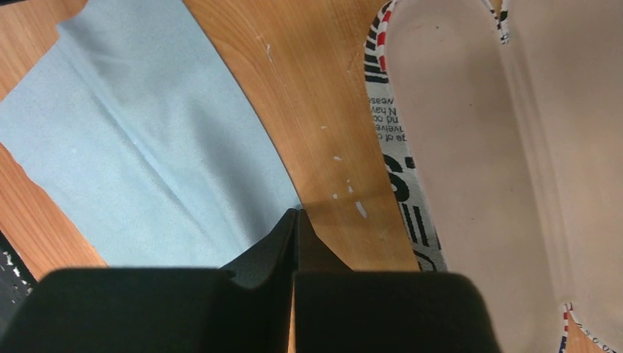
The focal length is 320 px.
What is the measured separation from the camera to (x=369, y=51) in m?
0.082

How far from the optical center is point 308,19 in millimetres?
124

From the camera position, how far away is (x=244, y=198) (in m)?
0.154

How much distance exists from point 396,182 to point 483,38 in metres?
0.069

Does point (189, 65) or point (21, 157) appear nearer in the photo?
point (189, 65)

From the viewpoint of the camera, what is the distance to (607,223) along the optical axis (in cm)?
12.9

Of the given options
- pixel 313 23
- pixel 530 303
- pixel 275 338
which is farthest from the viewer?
pixel 530 303

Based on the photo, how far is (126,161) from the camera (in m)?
0.160

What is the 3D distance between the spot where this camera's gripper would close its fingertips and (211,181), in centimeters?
4.5

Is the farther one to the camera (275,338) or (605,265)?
(605,265)

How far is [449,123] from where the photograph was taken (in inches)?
5.00

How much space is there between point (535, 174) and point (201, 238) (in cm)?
15.7

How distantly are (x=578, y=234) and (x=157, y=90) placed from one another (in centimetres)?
19.5

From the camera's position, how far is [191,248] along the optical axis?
0.558 ft

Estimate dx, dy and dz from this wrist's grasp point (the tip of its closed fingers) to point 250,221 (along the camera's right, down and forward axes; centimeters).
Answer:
(-2.3, 0.4, 0.9)

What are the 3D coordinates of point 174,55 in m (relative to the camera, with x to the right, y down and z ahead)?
(-0.059, -0.052, 0.138)

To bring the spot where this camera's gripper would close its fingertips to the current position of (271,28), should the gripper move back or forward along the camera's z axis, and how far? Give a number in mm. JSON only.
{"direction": "back", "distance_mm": 22}

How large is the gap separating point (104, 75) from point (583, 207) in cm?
21.7

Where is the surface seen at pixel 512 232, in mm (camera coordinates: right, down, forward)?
(89, 25, 137)

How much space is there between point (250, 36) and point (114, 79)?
2.74 inches

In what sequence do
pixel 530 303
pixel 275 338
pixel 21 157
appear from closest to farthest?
pixel 275 338
pixel 530 303
pixel 21 157

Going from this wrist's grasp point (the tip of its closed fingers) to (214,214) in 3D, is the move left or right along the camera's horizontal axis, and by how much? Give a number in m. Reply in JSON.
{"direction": "left", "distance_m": 0.042}

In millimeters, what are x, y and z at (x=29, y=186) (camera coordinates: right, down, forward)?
(-157, 7, 176)

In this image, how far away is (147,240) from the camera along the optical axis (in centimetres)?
17.3

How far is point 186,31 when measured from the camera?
134mm

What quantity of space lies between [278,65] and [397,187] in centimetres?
7.3
